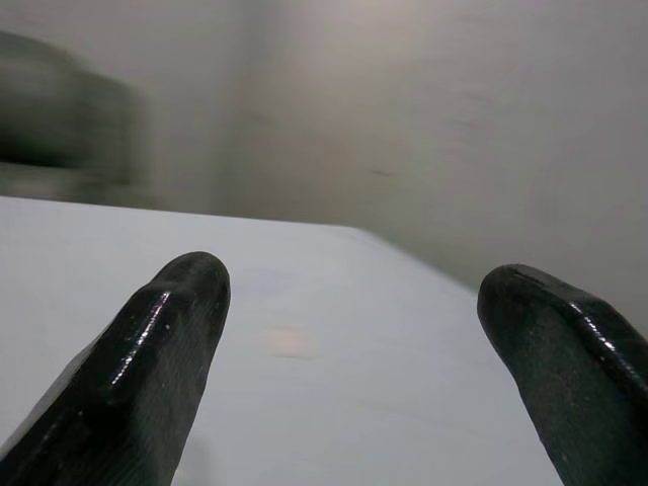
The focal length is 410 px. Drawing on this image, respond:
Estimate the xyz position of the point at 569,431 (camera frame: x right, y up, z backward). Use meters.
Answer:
(0.041, -0.033, -0.070)

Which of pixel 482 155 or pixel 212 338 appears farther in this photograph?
pixel 482 155

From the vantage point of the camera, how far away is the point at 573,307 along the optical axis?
0.07 metres

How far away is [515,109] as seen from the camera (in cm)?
77.9

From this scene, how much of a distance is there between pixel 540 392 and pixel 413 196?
2.868ft

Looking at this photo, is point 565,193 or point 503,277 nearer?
point 503,277

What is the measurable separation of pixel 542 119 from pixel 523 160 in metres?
0.08

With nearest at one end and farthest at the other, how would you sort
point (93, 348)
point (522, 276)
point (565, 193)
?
point (93, 348) → point (522, 276) → point (565, 193)

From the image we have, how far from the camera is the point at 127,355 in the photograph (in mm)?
60

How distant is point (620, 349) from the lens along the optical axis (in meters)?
0.06

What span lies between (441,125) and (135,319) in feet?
2.92

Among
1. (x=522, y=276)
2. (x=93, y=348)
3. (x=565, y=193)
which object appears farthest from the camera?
(x=565, y=193)

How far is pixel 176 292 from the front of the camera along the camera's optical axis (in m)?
0.07

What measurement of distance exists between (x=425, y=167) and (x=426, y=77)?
0.652 feet

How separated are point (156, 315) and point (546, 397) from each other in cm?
7.1

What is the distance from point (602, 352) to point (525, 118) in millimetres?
818

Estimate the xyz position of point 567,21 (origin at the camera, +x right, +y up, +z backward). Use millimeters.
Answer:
(439, 401, -754)

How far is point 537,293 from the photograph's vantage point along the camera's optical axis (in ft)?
0.26

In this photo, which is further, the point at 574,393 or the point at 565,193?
the point at 565,193

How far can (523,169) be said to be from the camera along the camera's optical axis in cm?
77.3

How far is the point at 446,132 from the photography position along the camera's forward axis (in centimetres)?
86.3

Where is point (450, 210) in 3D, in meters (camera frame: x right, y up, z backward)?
(0.252, 0.062, -0.855)

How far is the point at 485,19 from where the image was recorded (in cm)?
80.7
